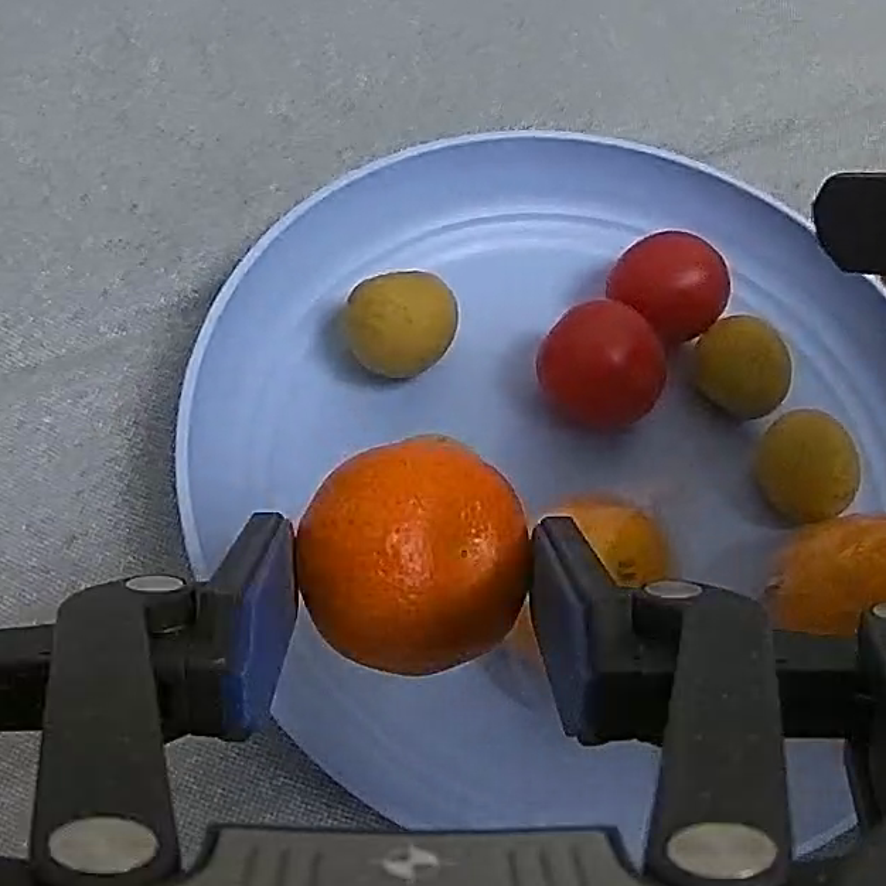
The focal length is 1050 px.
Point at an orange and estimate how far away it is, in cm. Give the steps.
Location: (413, 554)
Edges: (407, 440), (419, 674)
Size in pixels = √((419 − 407)² + (674 − 440)²) = 234 px
Physical size ≈ 3.4 cm
Distance from the camera = focal length × physical size ÷ size in pixels = 1050 × 3.4 ÷ 234 = 15.3 cm
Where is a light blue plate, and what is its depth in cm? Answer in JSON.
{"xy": [307, 275], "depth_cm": 26.6}
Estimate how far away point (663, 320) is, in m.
0.27
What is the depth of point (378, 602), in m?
0.14
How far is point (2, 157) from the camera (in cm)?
29.4
